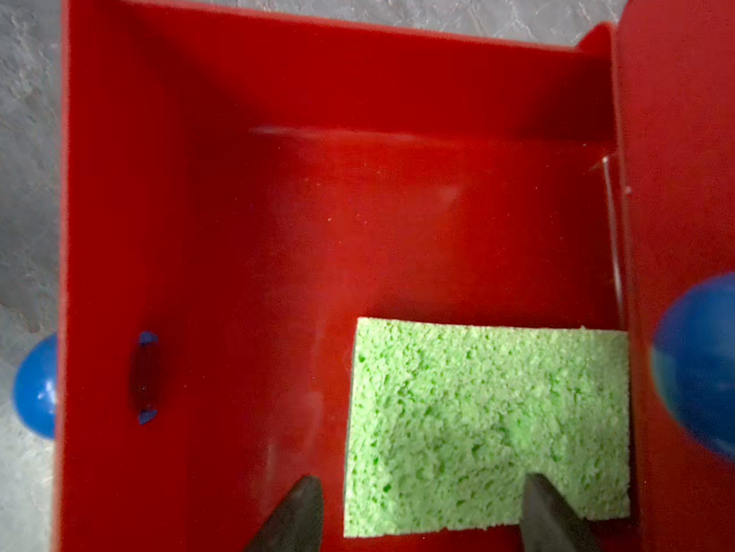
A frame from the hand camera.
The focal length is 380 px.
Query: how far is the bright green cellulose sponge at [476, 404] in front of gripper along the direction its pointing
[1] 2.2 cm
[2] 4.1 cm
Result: 2
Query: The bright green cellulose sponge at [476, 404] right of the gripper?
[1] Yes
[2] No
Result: 1
